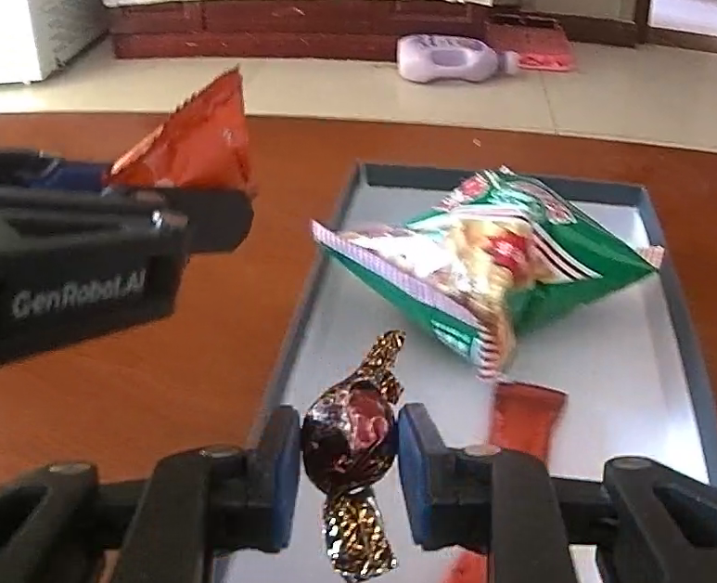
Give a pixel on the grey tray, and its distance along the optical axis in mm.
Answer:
(685, 332), 287 mm

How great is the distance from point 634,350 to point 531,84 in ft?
5.363

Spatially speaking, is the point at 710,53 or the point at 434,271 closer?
the point at 434,271

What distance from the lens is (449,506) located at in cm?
9.2

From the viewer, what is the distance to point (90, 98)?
1788 mm

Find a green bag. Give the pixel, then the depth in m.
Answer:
(499, 259), 0.272 m

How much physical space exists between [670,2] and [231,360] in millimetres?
3032

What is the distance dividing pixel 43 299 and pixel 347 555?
71 mm

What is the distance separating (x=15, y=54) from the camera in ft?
5.961

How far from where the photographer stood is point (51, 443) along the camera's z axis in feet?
0.971

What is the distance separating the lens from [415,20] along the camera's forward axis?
1845 mm

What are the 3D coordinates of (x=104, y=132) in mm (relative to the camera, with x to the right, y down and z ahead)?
(-214, -133, 548)

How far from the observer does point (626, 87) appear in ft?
5.974

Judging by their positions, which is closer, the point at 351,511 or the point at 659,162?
the point at 351,511

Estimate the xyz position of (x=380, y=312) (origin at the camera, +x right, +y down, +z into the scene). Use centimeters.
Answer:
(1.1, 1.0, 34.2)

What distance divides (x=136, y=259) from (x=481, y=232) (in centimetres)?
18.3

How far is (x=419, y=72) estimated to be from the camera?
1.766 metres

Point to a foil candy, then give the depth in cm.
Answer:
(349, 435), 12.6 cm

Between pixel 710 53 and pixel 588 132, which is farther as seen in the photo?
pixel 710 53

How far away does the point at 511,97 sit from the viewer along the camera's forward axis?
173.6 cm
